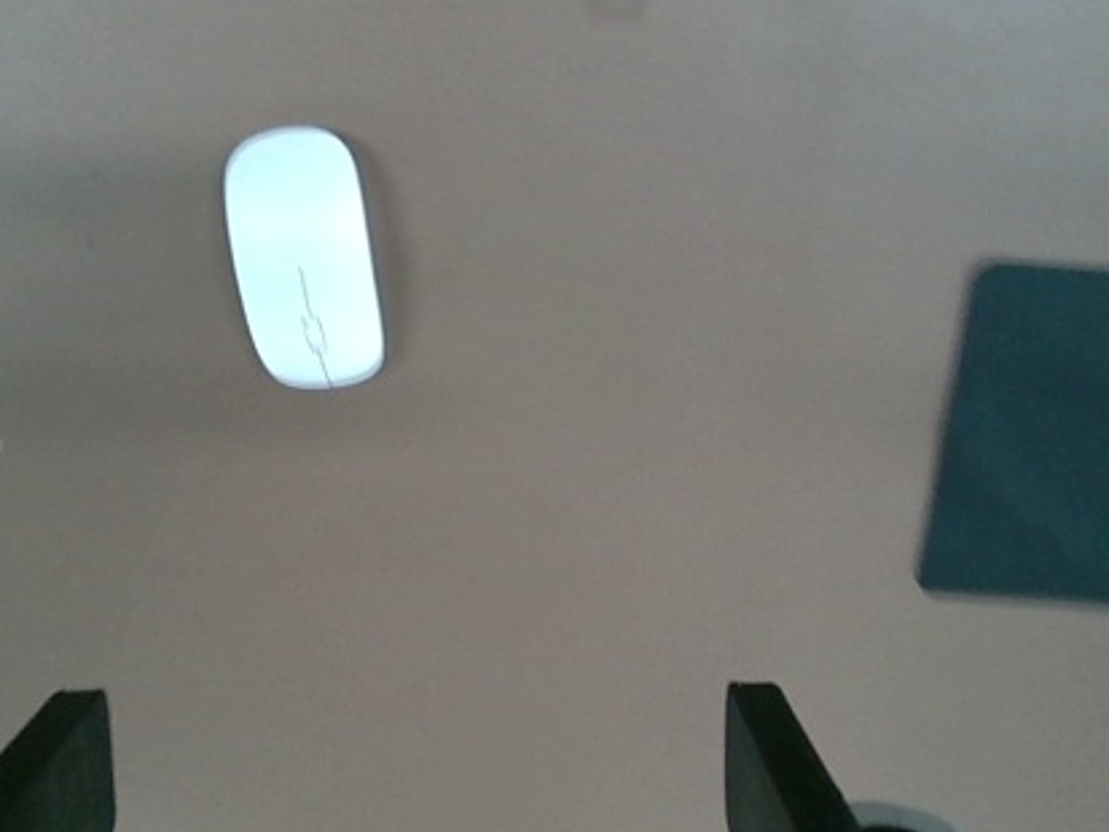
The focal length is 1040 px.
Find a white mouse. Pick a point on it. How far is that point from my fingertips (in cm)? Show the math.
Where the fingertips would meet: at (423, 705), depth ≈ 16.4 cm
White mouse: at (294, 181), depth ≈ 44.3 cm
Ahead = object depth - fingertip depth = 44.3 - 16.4 = 27.9 cm
Right of the fingertips ≈ -7.3 cm
Down from the fingertips ≈ -11.8 cm
Distance = √(ahead² + right² + down²) = √(27.9² + (-7.3)² + (-11.8)²) = 31.2 cm
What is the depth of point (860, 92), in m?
0.43
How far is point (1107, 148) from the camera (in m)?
0.44
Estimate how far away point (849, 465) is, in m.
0.48
